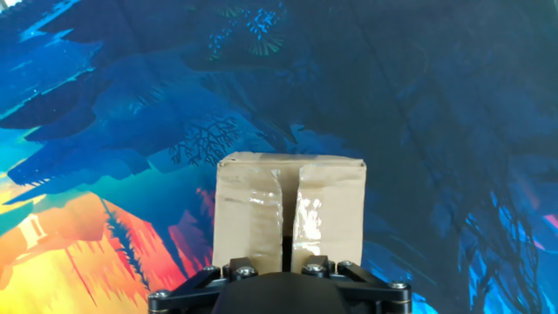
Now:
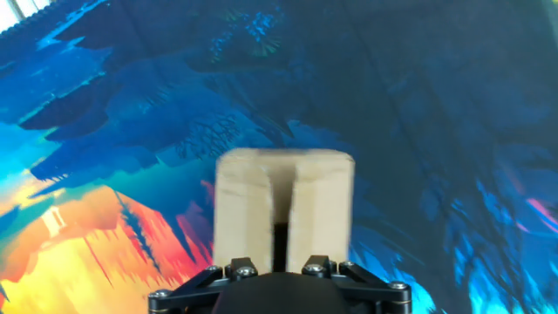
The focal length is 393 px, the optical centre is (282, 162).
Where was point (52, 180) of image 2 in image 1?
[32, 185]
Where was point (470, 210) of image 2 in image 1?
[484, 225]
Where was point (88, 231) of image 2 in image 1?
[70, 242]
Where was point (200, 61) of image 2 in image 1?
[197, 59]
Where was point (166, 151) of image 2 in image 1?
[158, 155]
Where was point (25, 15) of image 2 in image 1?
[8, 4]
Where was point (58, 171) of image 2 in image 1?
[39, 175]
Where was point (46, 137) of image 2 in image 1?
[26, 137]
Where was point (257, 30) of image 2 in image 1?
[259, 27]
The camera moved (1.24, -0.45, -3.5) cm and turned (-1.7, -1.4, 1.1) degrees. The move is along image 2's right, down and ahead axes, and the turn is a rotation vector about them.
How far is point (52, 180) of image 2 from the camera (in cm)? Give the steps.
Match in image 1: (32, 185)
Lens distortion: small
Corrected for the turn = (32, 185) rotated by (1.7, 1.4, -1.1) degrees = (46, 178)
Shift in x = 46 - 52 = -6 px, too small to triangulate
Depth by eye ≈ 45.7 cm
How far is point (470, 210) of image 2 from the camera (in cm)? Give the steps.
Match in image 1: (484, 225)
Lens distortion: small
Corrected for the turn = (484, 225) rotated by (1.7, 1.4, -1.1) degrees = (496, 210)
Shift in x = 496 - 470 = 26 px
Pixels from centre = 496 - 282 = 214 px
Depth = (focal length * move right - pixels from centre * move ahead) / shift = (393 * 1.24 - 214 * (-3.5)) / 26 = (487.32 - (-749)) / 26 = 1236.32 / 26 = 47.6 cm
